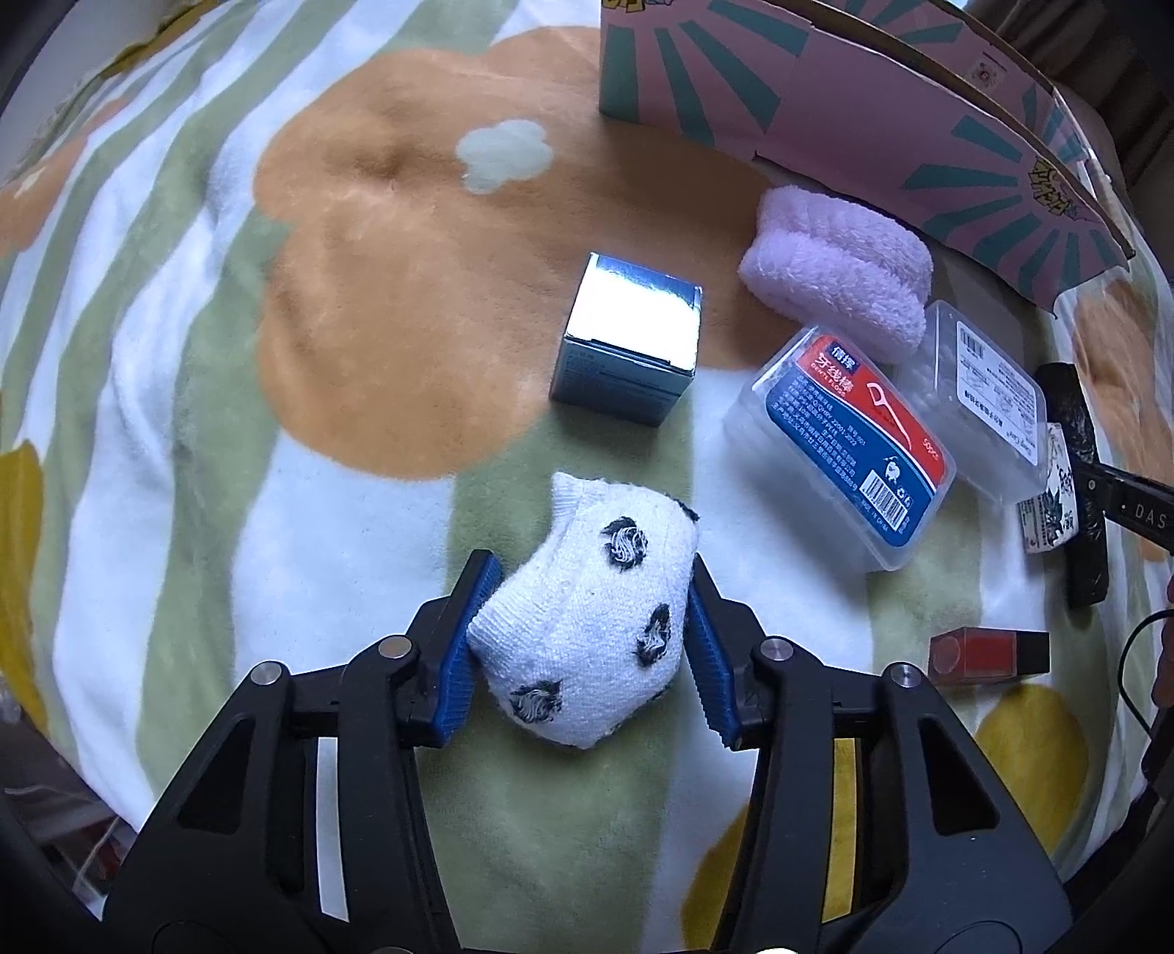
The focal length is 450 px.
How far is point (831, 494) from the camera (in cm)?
12.6
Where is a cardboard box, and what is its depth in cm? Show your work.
Pixel: (633, 326)
Endpoints: (567, 324), (696, 360)
Span in pixels = sqrt((696 - 567)^2 + (360 - 324)^2) = 134 px
True span: about 3.7 cm
Depth = focal length * true span / span in pixels = 450 * 3.7 / 134 = 12.4 cm
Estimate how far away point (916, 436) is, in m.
0.12
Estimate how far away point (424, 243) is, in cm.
15.9
